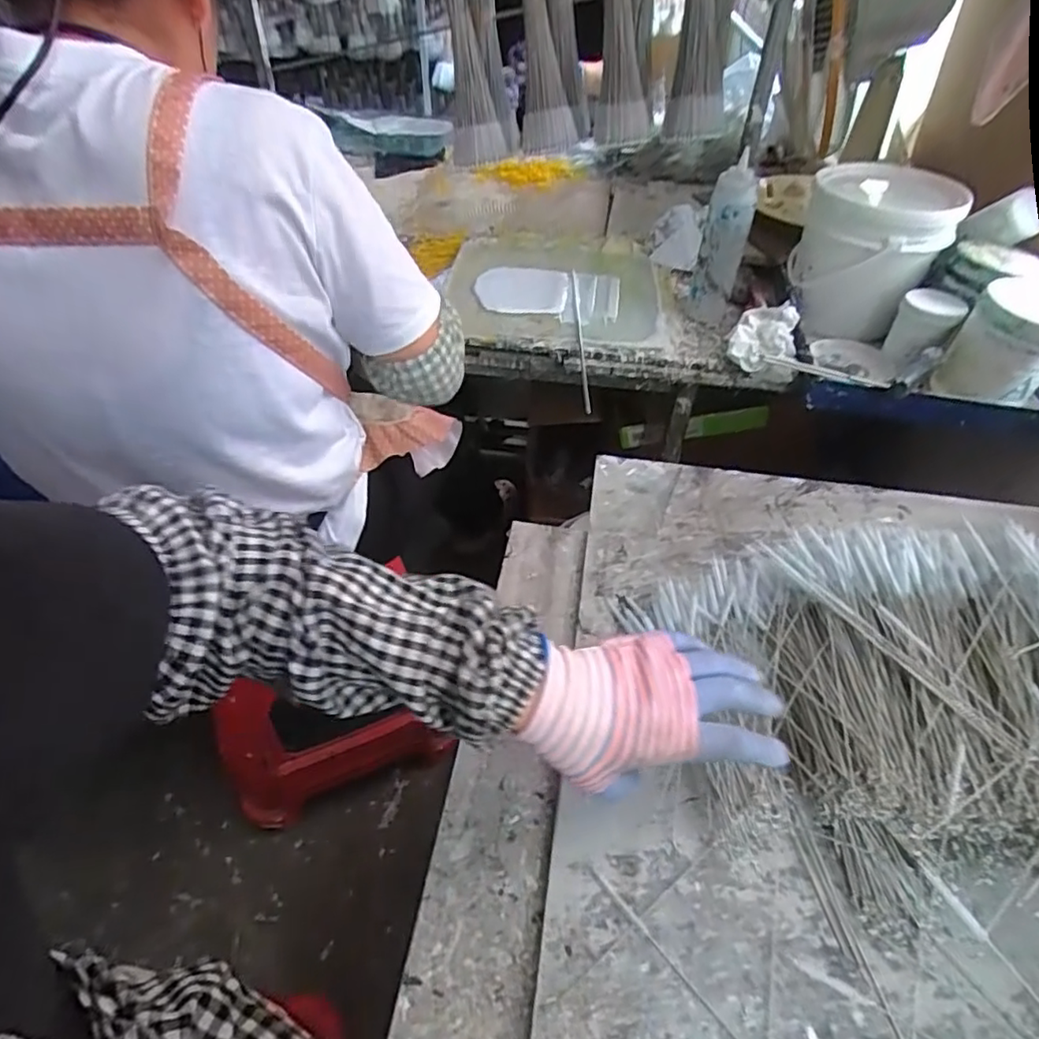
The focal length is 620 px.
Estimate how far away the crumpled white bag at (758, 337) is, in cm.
86.8
